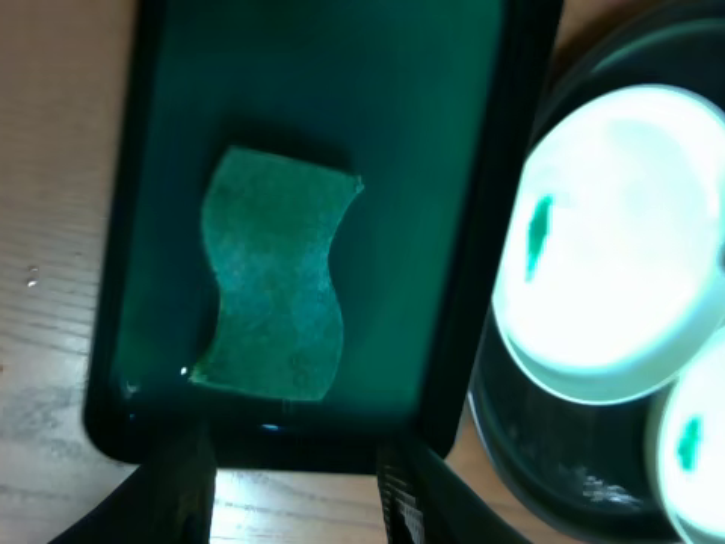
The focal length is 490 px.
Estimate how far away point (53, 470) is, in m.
0.26
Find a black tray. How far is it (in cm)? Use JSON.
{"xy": [381, 89], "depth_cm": 25.5}
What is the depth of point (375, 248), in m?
0.27
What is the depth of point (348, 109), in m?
0.25
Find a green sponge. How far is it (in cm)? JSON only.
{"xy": [278, 197], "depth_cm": 22.6}
